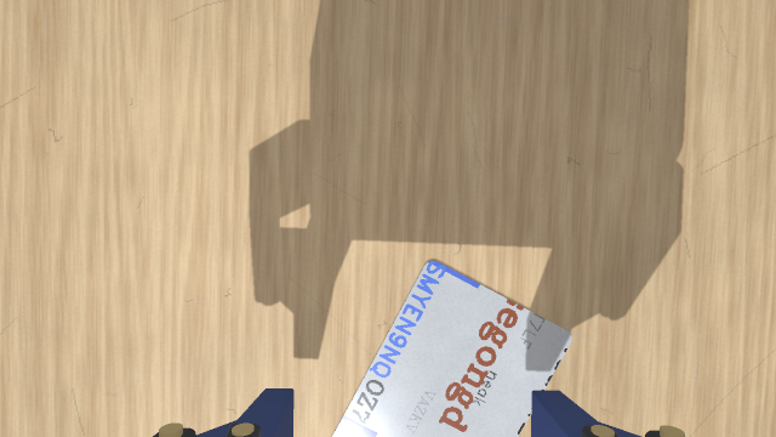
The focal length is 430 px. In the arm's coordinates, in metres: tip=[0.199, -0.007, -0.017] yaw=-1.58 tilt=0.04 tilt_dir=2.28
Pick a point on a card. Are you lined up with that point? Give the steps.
Card: pixel (455, 364)
Spot straight below the gripper: (410, 386)
Error right in the image ≈ 0.015 m
Error up in the image ≈ 0.007 m
Image right, in the arm's axes = (cos(yaw), sin(yaw)) = (cos(-1.58), sin(-1.58)) = (-0.009, -1.000)
Image up, in the arm's axes = (-sin(yaw), cos(yaw)) = (1.000, -0.009)
Move = error right × image right + error up × image up = 0.015 × (-0.009, -1.000) + 0.007 × (1.000, -0.009) = (0.007, -0.015) m
Target = tip + move = (0.199, -0.007) + (0.007, -0.015) = (0.206, -0.022) m
Length of the move = √(0.007² + (-0.015)²) = 0.017 m
Lined up (within 0.02 m)? 0.017 < 0.02, so yes
